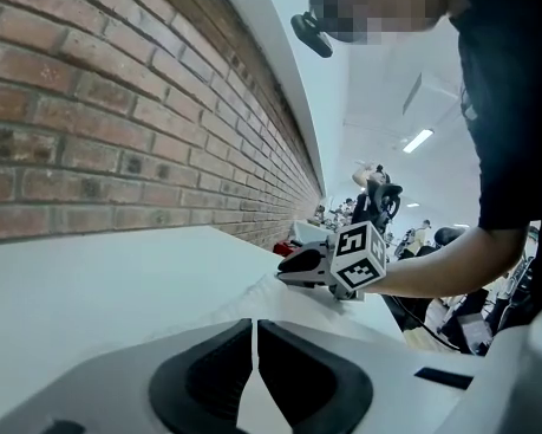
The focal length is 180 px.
[request] Tell me the distance from the viewpoint to the point at (147, 243).
[reply] 32.4 cm.
[request] Find the depth of the point at (118, 176).
[reply] 28.9 cm.
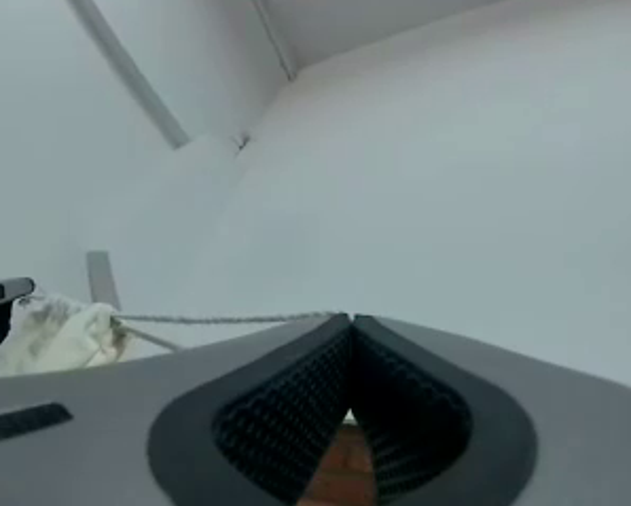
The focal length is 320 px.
[request] Tell me the distance from the viewpoint to the point at (305, 66).
[reply] 173.4 cm.
[request] Find the depth of the point at (159, 151).
[reply] 105.8 cm.
